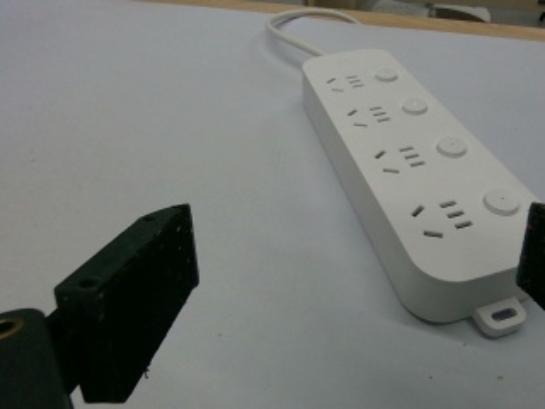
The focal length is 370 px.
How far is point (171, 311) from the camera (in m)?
0.082
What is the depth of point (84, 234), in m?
0.199
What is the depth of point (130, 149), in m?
0.253
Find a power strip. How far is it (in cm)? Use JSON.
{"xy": [440, 200], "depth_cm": 16.4}
